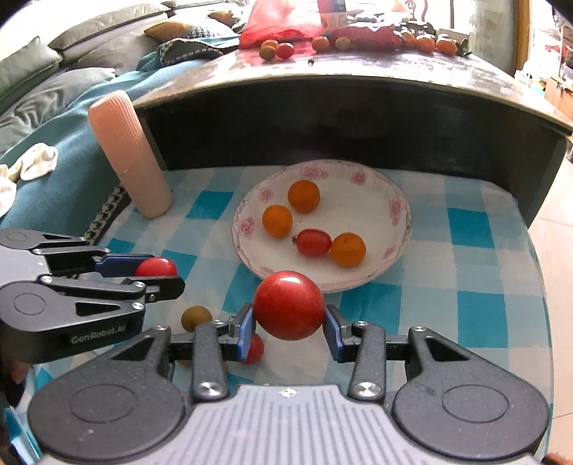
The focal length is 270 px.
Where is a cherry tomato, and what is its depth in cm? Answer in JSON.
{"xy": [287, 302], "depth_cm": 12.5}
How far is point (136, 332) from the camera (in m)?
0.117
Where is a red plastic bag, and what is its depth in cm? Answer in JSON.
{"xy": [277, 20], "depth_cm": 50.2}
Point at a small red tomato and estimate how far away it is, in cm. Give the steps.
Position in the image: (313, 243)
Endpoints: (293, 242), (331, 242)
Apparent size = 331 − 293 = 38 px
Physical size ≈ 3.7 cm
Distance = focal length × physical size ÷ apparent size = 270 × 3.7 ÷ 38 = 26.3 cm
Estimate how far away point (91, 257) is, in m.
0.156
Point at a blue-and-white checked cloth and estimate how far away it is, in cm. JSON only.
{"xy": [466, 278], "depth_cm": 21.7}
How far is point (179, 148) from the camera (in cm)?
38.3
